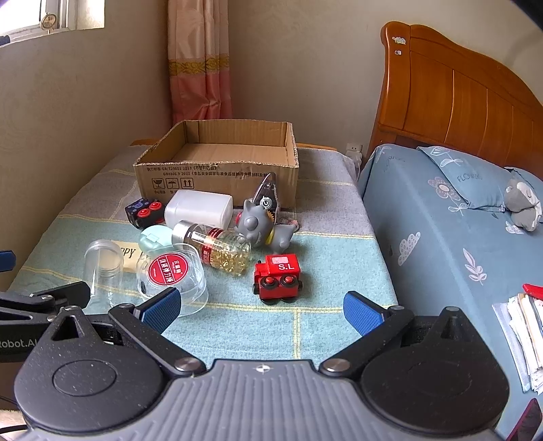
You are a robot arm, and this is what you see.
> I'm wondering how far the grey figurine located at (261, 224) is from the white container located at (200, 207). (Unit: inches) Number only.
3.6
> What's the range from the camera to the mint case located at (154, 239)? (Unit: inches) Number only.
12.1
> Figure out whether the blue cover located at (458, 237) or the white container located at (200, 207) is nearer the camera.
white container
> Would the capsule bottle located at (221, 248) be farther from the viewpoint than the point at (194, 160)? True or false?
False
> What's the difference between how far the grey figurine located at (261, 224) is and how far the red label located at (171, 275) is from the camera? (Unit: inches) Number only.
2.2
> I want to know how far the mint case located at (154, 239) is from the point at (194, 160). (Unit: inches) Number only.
9.5
